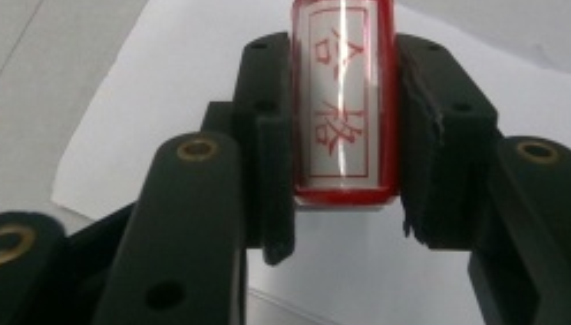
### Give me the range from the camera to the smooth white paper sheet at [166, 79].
The depth is 16.0cm.

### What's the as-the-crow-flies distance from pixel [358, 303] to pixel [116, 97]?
I'd say 9.8cm.

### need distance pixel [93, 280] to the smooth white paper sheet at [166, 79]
It's about 9.7cm.

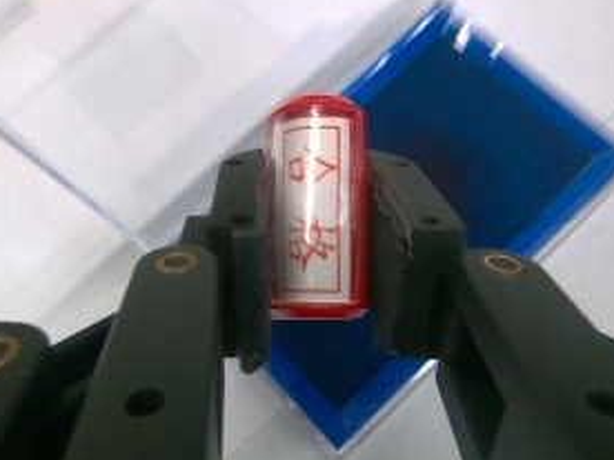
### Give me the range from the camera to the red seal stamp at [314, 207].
The depth is 10.1cm.

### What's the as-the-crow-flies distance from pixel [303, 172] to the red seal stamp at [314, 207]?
I'd say 0.8cm.

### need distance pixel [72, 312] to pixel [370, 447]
It's about 11.5cm.

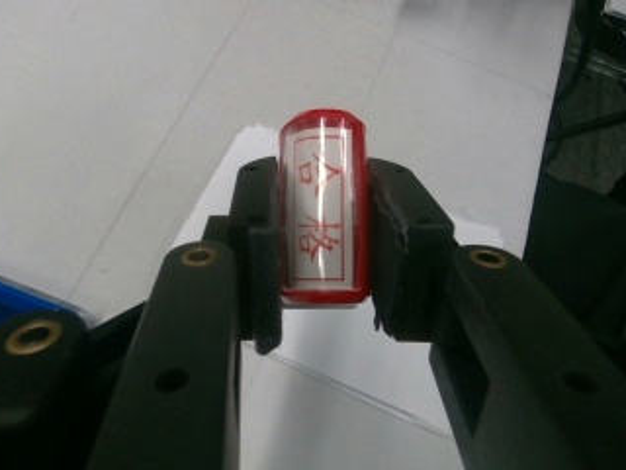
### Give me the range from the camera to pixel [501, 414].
The depth is 6.1cm.

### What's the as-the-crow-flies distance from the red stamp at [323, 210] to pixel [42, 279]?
I'd say 15.8cm.

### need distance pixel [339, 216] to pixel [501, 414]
It's about 5.4cm.

